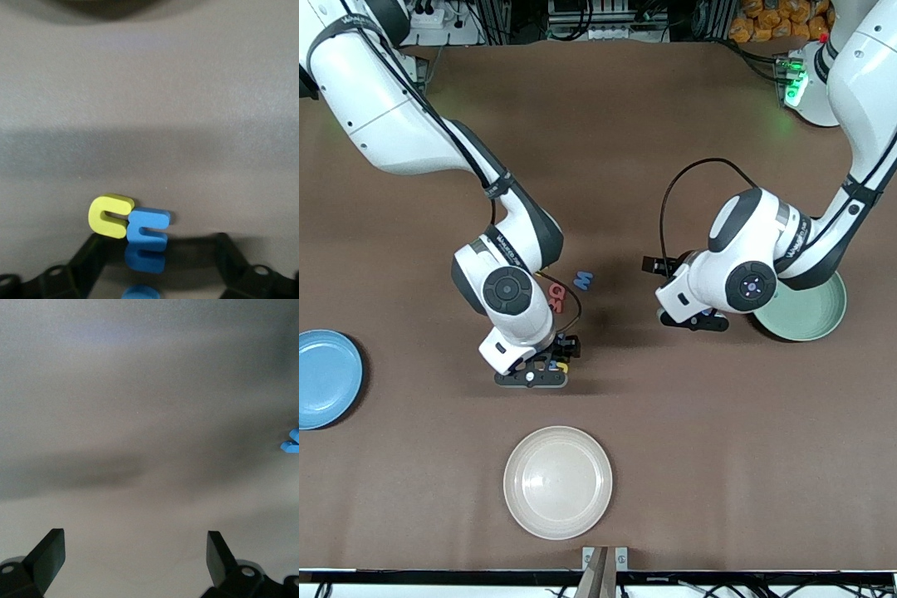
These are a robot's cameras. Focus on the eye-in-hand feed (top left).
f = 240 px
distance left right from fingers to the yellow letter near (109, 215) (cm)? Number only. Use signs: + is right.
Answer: -3.1
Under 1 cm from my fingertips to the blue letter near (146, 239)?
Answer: No.
